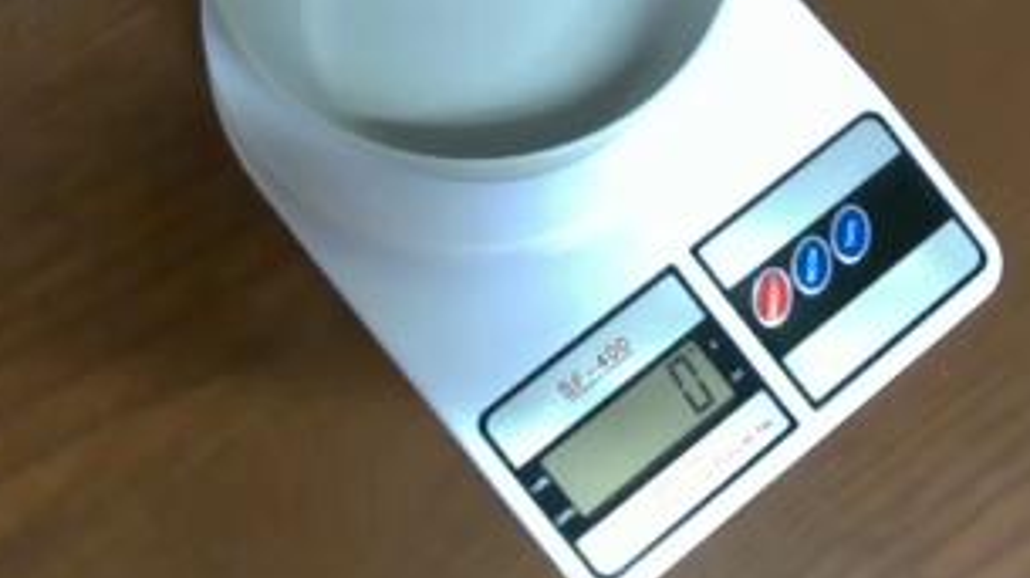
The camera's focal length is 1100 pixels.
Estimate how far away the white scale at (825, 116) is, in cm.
30.9
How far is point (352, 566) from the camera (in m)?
0.296
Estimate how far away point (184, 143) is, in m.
0.316
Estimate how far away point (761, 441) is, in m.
0.295
